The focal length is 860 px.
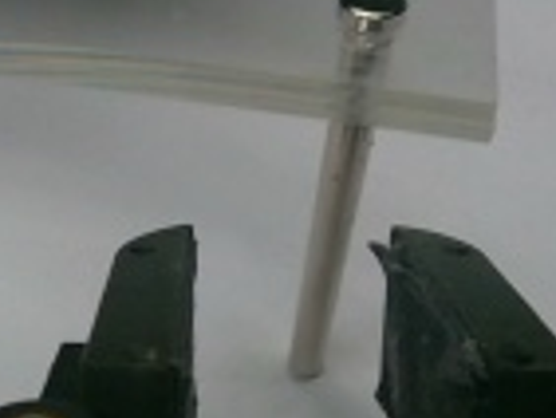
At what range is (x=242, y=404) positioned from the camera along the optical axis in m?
0.145

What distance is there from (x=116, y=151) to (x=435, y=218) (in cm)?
6.7

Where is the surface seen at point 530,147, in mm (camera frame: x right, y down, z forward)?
(52, -13, 183)

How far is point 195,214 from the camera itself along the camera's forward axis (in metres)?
0.170

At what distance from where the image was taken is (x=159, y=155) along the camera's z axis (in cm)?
17.9

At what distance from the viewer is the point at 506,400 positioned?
0.072 m

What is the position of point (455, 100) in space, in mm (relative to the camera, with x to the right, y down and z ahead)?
(18, -11, 91)

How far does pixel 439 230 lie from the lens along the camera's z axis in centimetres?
17.0

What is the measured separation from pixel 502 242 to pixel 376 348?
0.115ft

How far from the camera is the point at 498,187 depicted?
0.176 meters

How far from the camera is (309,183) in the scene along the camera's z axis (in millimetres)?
175

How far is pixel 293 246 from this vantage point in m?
0.165

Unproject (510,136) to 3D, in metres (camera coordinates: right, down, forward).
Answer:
(0.049, -0.015, 0.185)

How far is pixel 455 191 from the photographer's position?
6.91 inches
